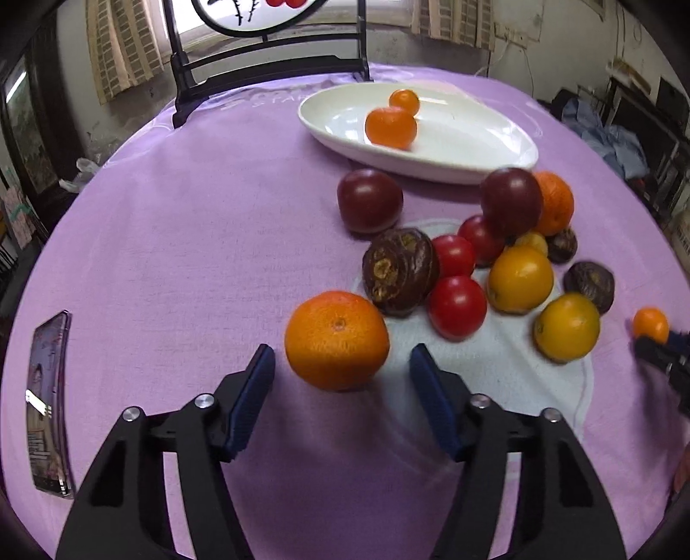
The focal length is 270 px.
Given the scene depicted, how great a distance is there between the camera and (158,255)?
0.163m

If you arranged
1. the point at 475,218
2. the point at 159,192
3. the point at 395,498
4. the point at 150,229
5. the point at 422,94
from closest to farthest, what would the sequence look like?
the point at 395,498 → the point at 475,218 → the point at 150,229 → the point at 159,192 → the point at 422,94

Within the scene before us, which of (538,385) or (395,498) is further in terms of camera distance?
(538,385)

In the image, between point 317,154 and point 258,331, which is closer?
point 258,331

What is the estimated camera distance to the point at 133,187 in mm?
221

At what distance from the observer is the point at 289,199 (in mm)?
188

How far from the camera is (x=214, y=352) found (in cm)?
12.4

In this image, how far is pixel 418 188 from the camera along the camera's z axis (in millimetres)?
191

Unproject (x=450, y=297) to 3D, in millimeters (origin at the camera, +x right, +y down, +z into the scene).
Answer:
(49, 6, 112)

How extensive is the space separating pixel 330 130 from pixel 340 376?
0.791 feet

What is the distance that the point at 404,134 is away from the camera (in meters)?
0.192

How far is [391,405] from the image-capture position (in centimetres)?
10.8

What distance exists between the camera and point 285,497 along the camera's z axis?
8.5 centimetres

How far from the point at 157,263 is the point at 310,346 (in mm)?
143

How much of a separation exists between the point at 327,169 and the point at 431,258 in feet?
0.446

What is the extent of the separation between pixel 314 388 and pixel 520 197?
13.8cm

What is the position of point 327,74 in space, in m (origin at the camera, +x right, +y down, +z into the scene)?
(-0.027, -0.413, 0.402)

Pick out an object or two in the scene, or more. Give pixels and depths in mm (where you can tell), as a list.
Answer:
- mandarin orange [337,340]: 96 mm
- phone [47,405]
- white oval plate [431,166]: 156 mm
